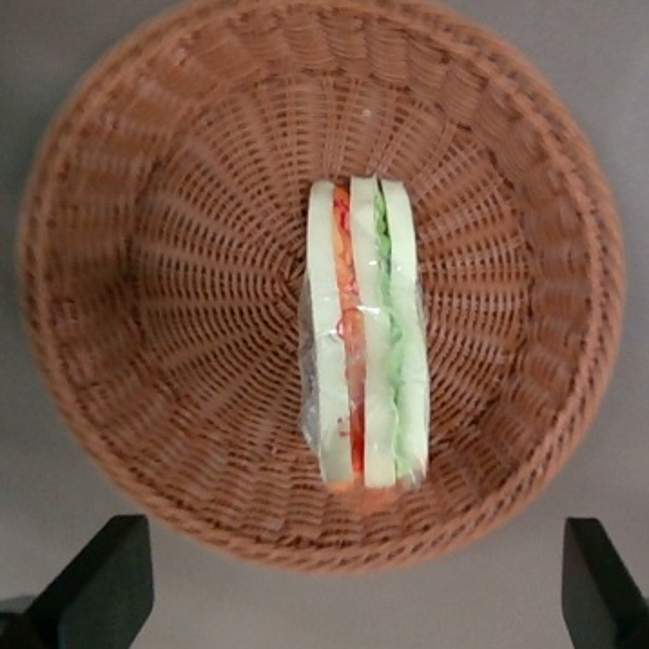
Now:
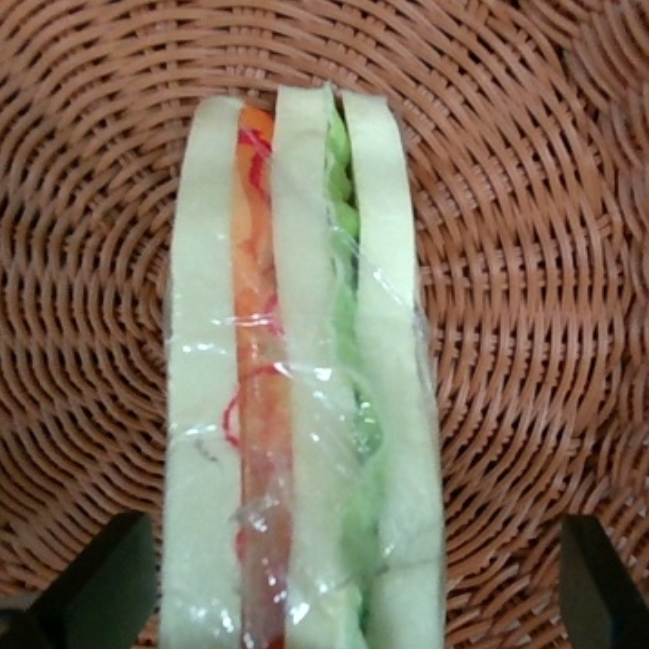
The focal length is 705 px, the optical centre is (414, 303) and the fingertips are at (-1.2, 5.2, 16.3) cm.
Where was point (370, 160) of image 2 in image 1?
[395, 214]
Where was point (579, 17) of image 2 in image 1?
[498, 138]
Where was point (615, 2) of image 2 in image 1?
[512, 134]
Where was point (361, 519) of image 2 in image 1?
[394, 365]
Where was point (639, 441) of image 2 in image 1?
[535, 353]
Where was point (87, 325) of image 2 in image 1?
[247, 294]
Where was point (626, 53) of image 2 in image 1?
[519, 158]
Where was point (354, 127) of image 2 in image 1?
[387, 198]
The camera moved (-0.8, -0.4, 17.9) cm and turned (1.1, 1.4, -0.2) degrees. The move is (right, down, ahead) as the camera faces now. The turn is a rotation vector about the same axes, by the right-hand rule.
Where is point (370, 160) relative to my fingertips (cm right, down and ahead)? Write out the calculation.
Same point in image 1: (395, 214)
Lens distortion: small
Corrected for the turn = (395, 214) rotated by (-1.1, -1.4, 0.2) degrees = (378, 228)
Disparity in y = 228 - 160 = 68 px
Pixels from centre = 228 - 303 = -75 px
Depth = (focal length * move down - pixels from centre * move ahead) / disparity = (705 * (-0.4) - (-75) * 17.9) / 68 = (-282 - (-1342.5)) / 68 = 1060.5 / 68 = 15.6 cm
Right of the camera = (x - centre x) * depth / focal length = (370 - 414) * 15.6 / 705 = -1.0 cm
Down from the camera = (y - centre y) * depth / focal length = (160 - 303) * 15.6 / 705 = -3.2 cm
Offset = (right, down, depth) - fingertips = (-1.0, -3.2, 15.6) - (-1.2, 5.2, 16.3) = (0.2, -8.4, -0.7) cm
Would closing now pinch that exact spot? no
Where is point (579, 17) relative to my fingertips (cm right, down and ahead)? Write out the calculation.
Same point in image 1: (498, 138)
Lens distortion: small
Corrected for the turn = (498, 138) rotated by (-1.1, -1.4, 0.2) degrees = (481, 153)
Disparity in y = 153 - 17 = 136 px
Pixels from centre = 153 - 303 = -150 px
Depth = (focal length * move down - pixels from centre * move ahead) / disparity = (705 * (-0.4) - (-150) * 17.9) / 136 = (-282 - (-2685)) / 136 = 2403 / 136 = 17.7 cm
Right of the camera = (x - centre x) * depth / focal length = (579 - 414) * 17.7 / 705 = 4.1 cm
Down from the camera = (y - centre y) * depth / focal length = (17 - 303) * 17.7 / 705 = -7.2 cm
Offset = (right, down, depth) - fingertips = (4.1, -7.2, 17.7) - (-1.2, 5.2, 16.3) = (5.3, -12.4, 1.4) cm
Would closing now pinch that exact spot? no
